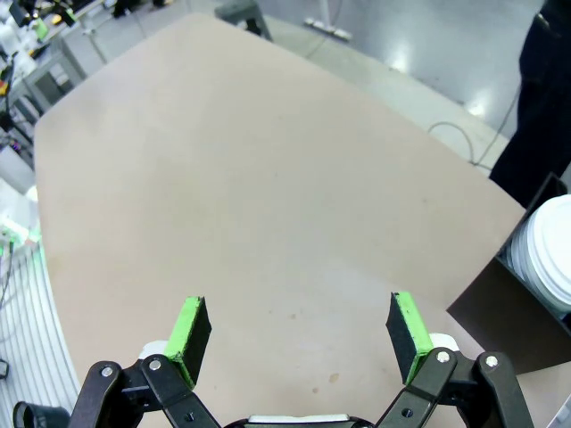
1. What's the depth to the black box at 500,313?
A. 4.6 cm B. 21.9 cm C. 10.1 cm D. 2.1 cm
B.
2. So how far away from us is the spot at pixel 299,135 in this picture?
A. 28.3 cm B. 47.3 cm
B.
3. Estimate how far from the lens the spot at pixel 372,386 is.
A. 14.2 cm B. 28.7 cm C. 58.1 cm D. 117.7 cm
B.
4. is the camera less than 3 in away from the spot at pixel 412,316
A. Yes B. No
B.
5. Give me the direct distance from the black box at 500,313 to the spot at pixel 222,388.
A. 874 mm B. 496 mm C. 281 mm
C.
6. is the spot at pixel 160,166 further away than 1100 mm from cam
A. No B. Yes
A.
